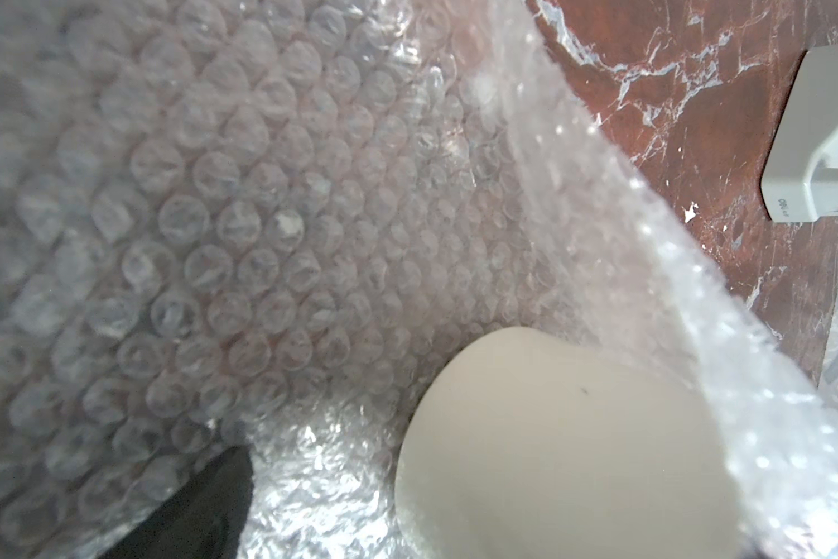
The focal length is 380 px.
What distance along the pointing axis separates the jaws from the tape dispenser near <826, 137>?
About 18.7 cm.
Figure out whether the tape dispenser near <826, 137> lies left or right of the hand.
Right.
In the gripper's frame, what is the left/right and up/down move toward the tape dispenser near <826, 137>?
Right 26.1 cm, up 3.9 cm.
